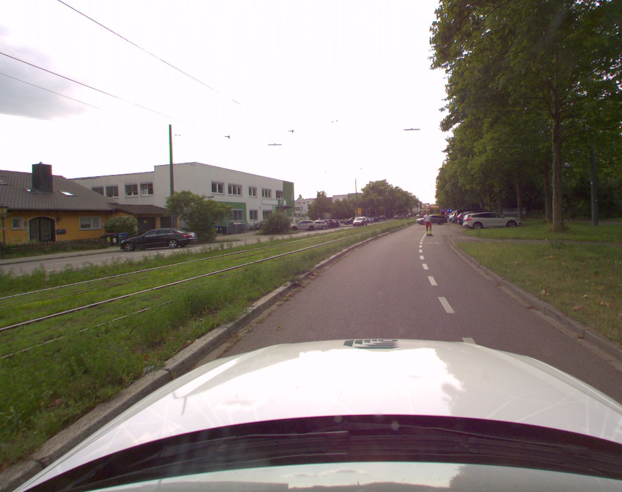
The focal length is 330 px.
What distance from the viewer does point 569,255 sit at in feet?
26.7

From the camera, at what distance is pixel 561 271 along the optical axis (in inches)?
251

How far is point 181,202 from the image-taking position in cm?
2987

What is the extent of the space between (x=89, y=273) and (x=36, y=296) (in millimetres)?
3030

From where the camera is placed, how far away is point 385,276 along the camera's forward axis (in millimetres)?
8101

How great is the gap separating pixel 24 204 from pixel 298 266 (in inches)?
1272

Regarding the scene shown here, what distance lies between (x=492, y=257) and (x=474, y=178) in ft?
65.8

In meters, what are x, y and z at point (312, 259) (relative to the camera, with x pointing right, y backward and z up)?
(0.14, -10.69, -0.40)

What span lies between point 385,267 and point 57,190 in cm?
3916

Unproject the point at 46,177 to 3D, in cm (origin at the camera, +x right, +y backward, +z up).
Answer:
(-2415, -3519, 656)

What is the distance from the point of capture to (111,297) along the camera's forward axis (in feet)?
26.5

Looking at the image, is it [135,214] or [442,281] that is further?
[135,214]

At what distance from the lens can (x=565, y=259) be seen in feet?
25.0

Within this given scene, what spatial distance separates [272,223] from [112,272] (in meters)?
29.6

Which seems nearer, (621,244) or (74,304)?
(74,304)

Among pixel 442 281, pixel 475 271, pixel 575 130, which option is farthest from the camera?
pixel 575 130

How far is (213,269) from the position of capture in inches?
444

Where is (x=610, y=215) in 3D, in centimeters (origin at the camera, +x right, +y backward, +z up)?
(2699, -2553, 250)

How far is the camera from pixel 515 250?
9.76 m

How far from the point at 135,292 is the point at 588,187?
3623 centimetres

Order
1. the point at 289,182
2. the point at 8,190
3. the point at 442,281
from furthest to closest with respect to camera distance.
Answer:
the point at 289,182
the point at 8,190
the point at 442,281

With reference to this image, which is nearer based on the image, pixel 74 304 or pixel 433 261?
pixel 74 304

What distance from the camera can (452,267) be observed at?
8651mm
